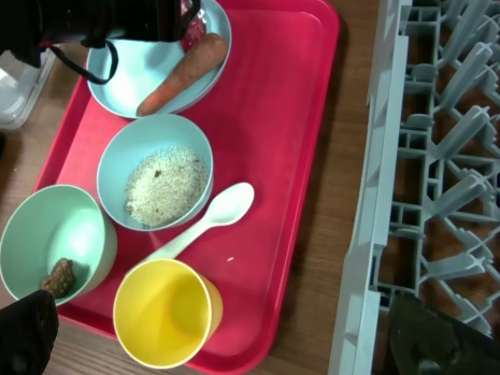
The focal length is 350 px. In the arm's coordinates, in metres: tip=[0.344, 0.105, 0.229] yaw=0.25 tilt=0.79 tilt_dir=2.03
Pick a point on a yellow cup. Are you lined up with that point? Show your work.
Yellow cup: pixel (167, 304)
Going straight down, the gripper lands at: (276, 305)
Gap right in the image ≈ -0.099 m
Gap up in the image ≈ 0.000 m
Image right, in the arm's axes = (cos(yaw), sin(yaw)) = (cos(0.25), sin(0.25)) = (0.969, 0.247)
Image up, in the arm's axes = (-sin(yaw), cos(yaw)) = (-0.247, 0.969)
Move = gap right × image right + gap up × image up = -0.099 × (0.969, 0.247) + 0.000 × (-0.247, 0.969) = (-0.096, -0.024) m
Goal = tip + move = (0.344, 0.105) + (-0.096, -0.024) = (0.248, 0.081) m
Length of the move = √((-0.096)² + (-0.024)²) = 0.099 m
Lined up (within 0.02 m)? 0.099 ≥ 0.02, so no
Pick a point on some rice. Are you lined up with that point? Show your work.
Rice: pixel (169, 177)
Going straight down, the gripper lands at: (276, 305)
Gap right in the image ≈ -0.104 m
Gap up in the image ≈ 0.125 m
Image right, in the arm's axes = (cos(yaw), sin(yaw)) = (cos(0.25), sin(0.25)) = (0.969, 0.247)
Image up, in the arm's axes = (-sin(yaw), cos(yaw)) = (-0.247, 0.969)
Move = gap right × image right + gap up × image up = -0.104 × (0.969, 0.247) + 0.125 × (-0.247, 0.969) = (-0.132, 0.095) m
Goal = tip + move = (0.344, 0.105) + (-0.132, 0.095) = (0.212, 0.200) m
Length of the move = √((-0.132)² + 0.095²) = 0.163 m
Lined up (within 0.02 m)? 0.163 ≥ 0.02, so no
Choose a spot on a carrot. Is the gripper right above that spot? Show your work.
Carrot: pixel (205, 56)
Going straight down, the gripper lands at: (276, 305)
Gap right in the image ≈ -0.063 m
Gap up in the image ≈ 0.255 m
Image right, in the arm's axes = (cos(yaw), sin(yaw)) = (cos(0.25), sin(0.25)) = (0.969, 0.247)
Image up, in the arm's axes = (-sin(yaw), cos(yaw)) = (-0.247, 0.969)
Move = gap right × image right + gap up × image up = -0.063 × (0.969, 0.247) + 0.255 × (-0.247, 0.969) = (-0.124, 0.232) m
Goal = tip + move = (0.344, 0.105) + (-0.124, 0.232) = (0.220, 0.337) m
Length of the move = √((-0.124)² + 0.232²) = 0.263 m
Lined up (within 0.02 m)? 0.263 ≥ 0.02, so no
